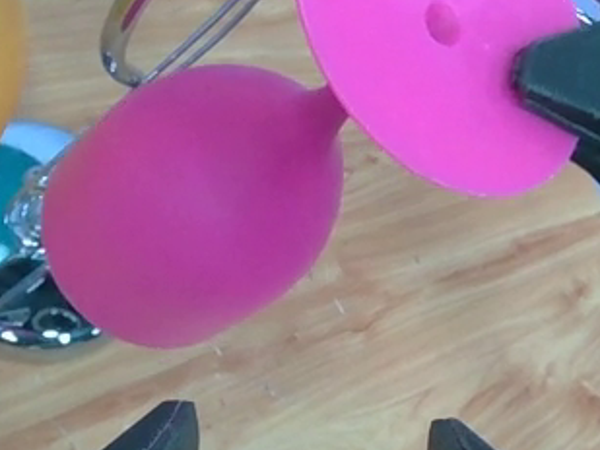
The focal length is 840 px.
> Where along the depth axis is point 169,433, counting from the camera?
12.2 cm.
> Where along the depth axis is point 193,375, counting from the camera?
50.7 cm.
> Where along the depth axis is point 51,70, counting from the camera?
55.1 cm.
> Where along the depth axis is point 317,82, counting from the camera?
67.3 cm.
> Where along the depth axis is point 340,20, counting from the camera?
15.7 cm.
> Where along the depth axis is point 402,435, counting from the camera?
57.0 cm.
